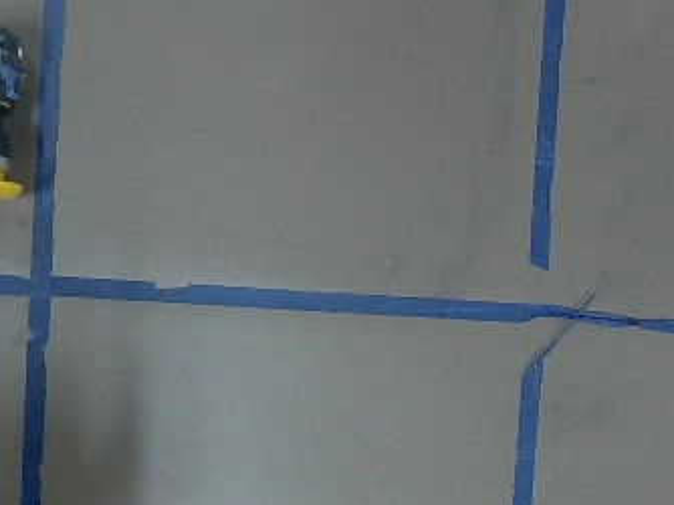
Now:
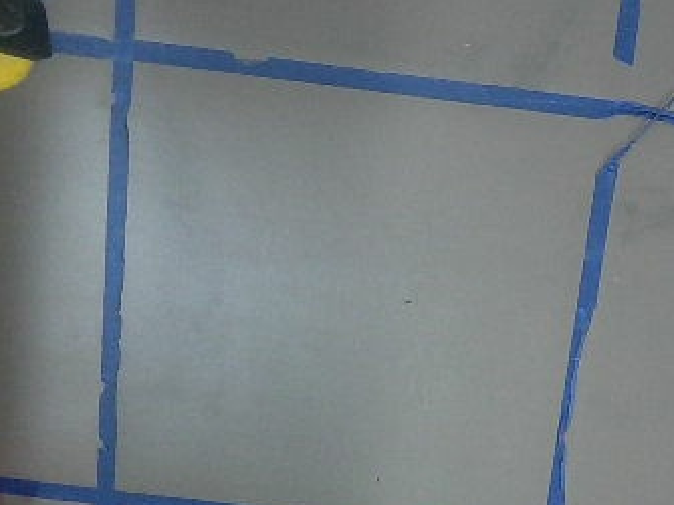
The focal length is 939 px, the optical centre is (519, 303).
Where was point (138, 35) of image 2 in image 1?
[55, 271]
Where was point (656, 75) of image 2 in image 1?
[572, 278]
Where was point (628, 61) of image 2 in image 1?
[544, 266]
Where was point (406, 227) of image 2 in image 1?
[335, 442]
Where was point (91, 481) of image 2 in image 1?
out of view
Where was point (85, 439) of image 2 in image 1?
out of view
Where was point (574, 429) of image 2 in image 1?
out of view
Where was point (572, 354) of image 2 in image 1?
out of view
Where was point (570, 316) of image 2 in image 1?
out of view
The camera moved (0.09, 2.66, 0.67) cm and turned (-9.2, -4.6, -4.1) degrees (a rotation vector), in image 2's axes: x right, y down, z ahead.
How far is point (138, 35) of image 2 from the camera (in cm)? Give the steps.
Same point in image 1: (55, 271)
Lens distortion: small
Without the rotation = (55, 271) rotated by (9.2, 4.6, 4.1) degrees = (146, 92)
Shift in y = 92 − 35 = 57 px
Pixels from centre = 92 − 303 = -211 px
Depth = (focal length × move down − pixels from centre × move ahead) ÷ shift = (939 × 2.66 − (-211) × 0.67) ÷ 57 = (2497.74 − (-141.37)) ÷ 57 = 2639.11 ÷ 57 = 46.3 cm
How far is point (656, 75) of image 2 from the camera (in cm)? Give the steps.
Same point in image 1: (572, 278)
Lens distortion: small
Without the rotation = (572, 278) rotated by (9.2, 4.6, 4.1) degrees = (657, 131)
Shift in y = 131 − 75 = 56 px
Pixels from centre = 131 − 303 = -172 px
Depth = (focal length × move down − pixels from centre × move ahead) ÷ shift = (939 × 2.66 − (-172) × 0.67) ÷ 56 = (2497.74 − (-115.24)) ÷ 56 = 2612.98 ÷ 56 = 46.7 cm
